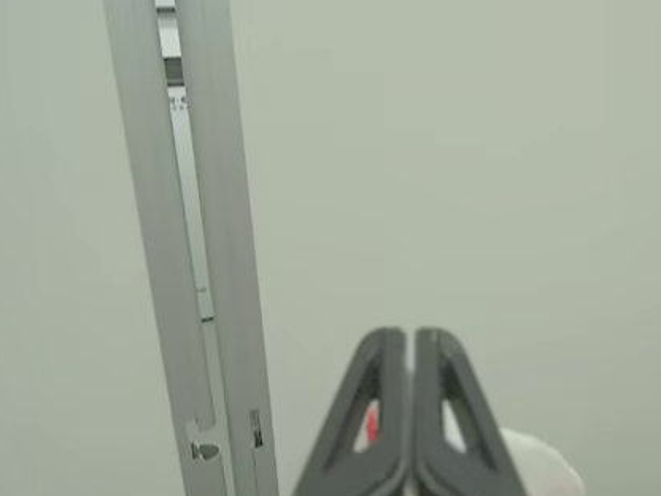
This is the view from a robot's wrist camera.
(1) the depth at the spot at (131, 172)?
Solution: It's roughly 0.567m from the lens.
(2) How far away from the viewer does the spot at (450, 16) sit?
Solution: Estimated at 0.615m.
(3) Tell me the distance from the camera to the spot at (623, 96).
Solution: About 0.677m from the camera.
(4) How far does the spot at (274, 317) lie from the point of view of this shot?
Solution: It's roughly 0.622m from the lens.
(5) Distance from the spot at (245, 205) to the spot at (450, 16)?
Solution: Somewhere around 0.217m.
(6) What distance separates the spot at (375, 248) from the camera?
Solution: It's roughly 0.635m from the lens.
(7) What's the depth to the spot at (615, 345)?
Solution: Maybe 0.731m.
